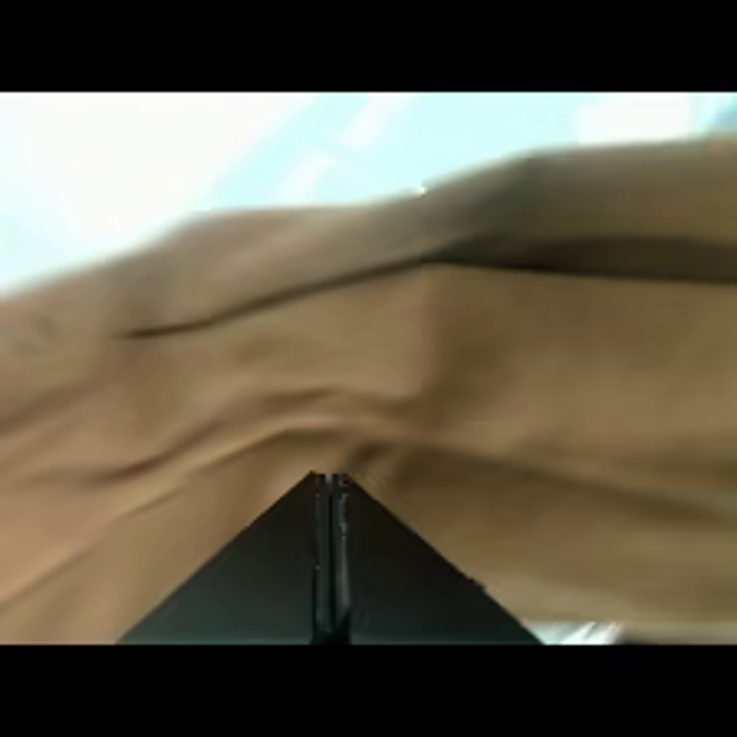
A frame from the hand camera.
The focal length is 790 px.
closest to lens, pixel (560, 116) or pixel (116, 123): Pixel (116, 123).
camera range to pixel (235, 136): 9 inches.
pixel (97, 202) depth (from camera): 8 inches.
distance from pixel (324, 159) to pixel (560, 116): 5 inches.
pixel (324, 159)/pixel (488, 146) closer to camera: Pixel (324, 159).
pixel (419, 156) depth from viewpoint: 11 inches.
